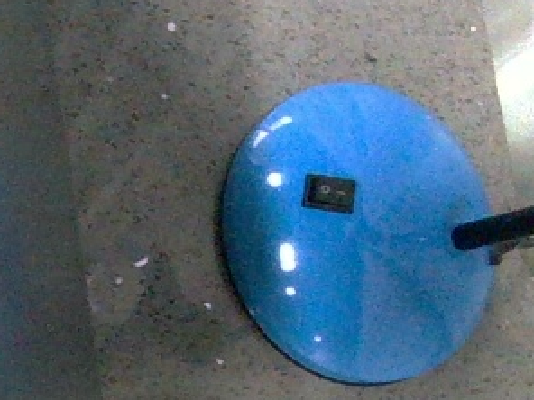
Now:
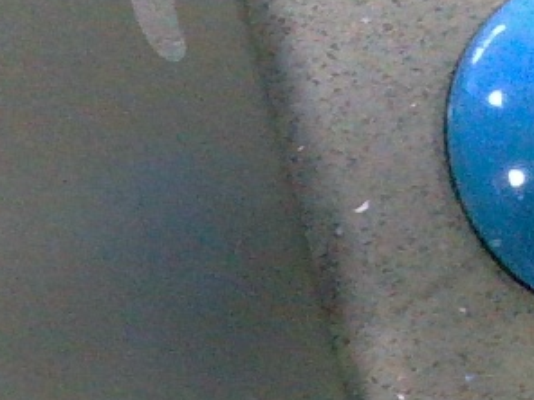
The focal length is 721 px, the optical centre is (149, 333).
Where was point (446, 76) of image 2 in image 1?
[228, 156]
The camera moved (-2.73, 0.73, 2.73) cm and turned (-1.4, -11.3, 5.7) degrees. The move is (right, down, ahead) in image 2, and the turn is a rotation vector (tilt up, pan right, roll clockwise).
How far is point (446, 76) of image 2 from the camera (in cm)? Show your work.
Match in image 1: (228, 156)
Lens distortion: small
Corrected for the turn = (228, 156) rotated by (1.4, 11.3, -5.7) degrees = (358, 115)
Shift in x = 358 - 446 = -88 px
Pixels from centre = 358 - 149 = 209 px
Depth = (focal length * move right - pixels from centre * move ahead) / shift = (721 * (-2.73) - 209 * 2.73) / (-88) = (-1968.33 - 570.57) / (-88) = -2538.9 / (-88) = 28.9 cm
